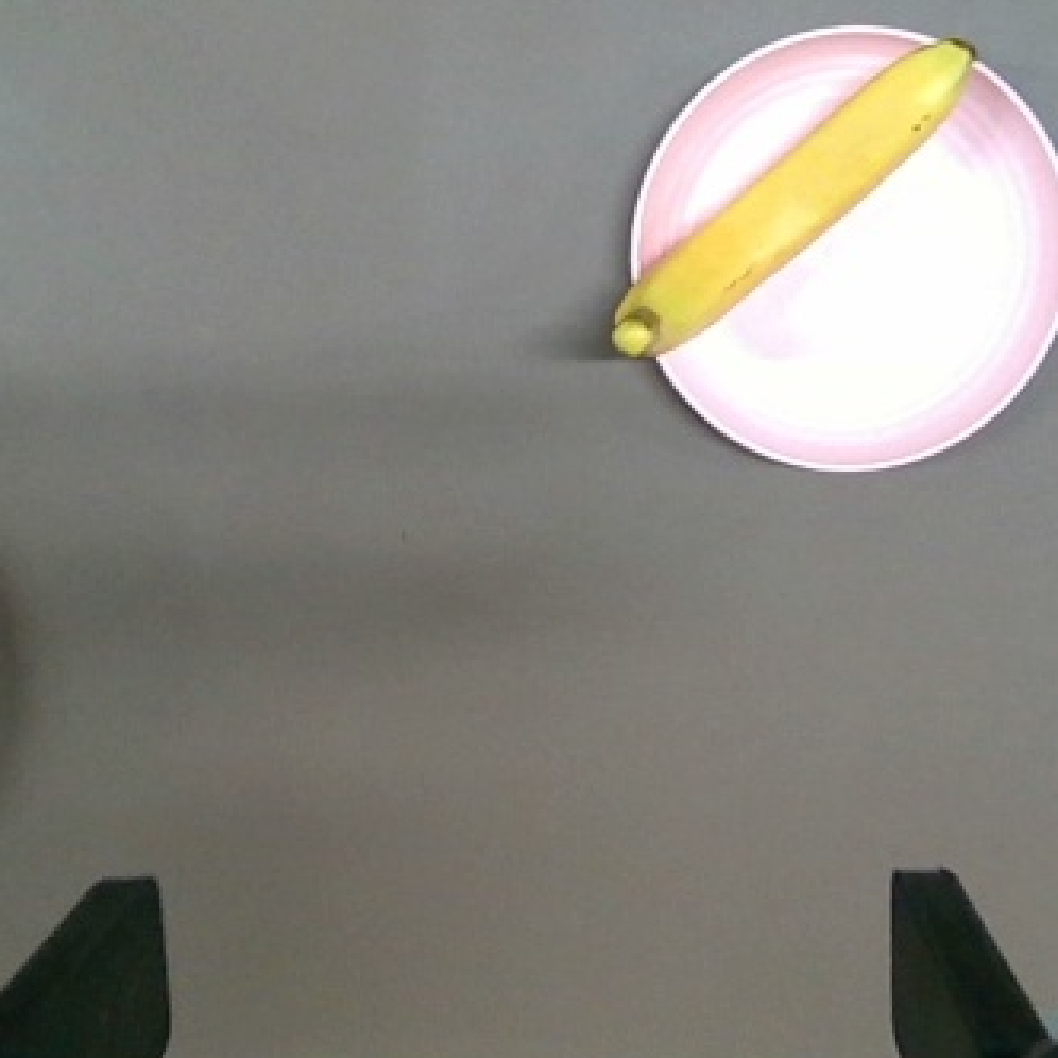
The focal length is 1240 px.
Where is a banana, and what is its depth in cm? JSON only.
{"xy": [791, 202], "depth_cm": 52.5}
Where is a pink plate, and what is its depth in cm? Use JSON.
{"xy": [922, 361], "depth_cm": 57.3}
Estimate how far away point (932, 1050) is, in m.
0.13
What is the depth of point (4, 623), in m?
0.61
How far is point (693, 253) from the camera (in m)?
0.53
